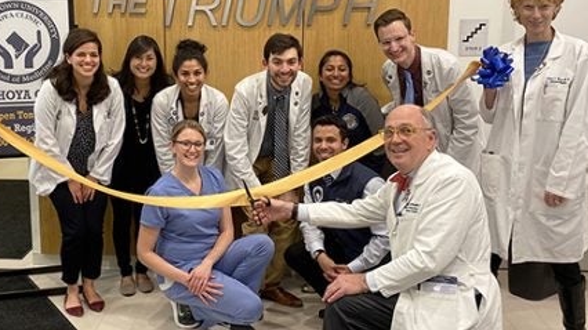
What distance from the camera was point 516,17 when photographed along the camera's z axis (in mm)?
3438

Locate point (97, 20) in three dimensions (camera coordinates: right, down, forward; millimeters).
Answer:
(-1146, -845, 4520)

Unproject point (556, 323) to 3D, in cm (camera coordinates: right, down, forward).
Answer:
(132, 80, 402)

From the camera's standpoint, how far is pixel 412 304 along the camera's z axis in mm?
2692

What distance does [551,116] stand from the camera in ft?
11.1

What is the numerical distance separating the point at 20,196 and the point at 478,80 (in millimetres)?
4394

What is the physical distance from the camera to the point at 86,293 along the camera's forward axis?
4086 millimetres

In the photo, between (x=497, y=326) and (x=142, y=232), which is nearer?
(x=497, y=326)

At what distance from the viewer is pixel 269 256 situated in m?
3.79

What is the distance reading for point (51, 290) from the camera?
4.22m

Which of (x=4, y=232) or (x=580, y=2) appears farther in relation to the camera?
(x=4, y=232)

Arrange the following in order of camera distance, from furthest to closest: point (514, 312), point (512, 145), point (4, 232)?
point (4, 232) → point (514, 312) → point (512, 145)

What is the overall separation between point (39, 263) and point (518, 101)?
2980 mm

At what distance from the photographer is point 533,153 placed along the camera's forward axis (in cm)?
344

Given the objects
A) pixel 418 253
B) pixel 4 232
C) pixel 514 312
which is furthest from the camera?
pixel 4 232

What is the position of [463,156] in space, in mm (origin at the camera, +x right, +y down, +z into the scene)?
(817, -39, 3857)

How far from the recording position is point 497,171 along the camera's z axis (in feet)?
11.5

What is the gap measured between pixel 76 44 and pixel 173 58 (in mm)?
766

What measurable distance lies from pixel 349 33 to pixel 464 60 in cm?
68

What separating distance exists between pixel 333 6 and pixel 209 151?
111 centimetres

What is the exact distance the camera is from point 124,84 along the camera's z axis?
168 inches

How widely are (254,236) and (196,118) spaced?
2.52 ft
